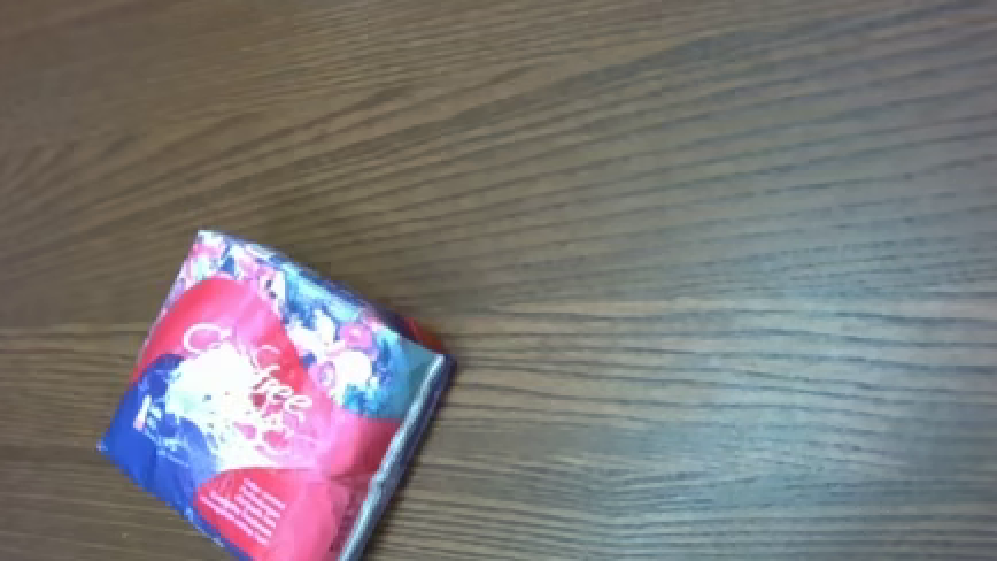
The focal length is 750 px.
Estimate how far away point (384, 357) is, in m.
0.305
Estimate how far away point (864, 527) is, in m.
0.280
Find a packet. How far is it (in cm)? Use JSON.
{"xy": [276, 408], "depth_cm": 30.9}
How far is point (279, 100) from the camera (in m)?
0.418
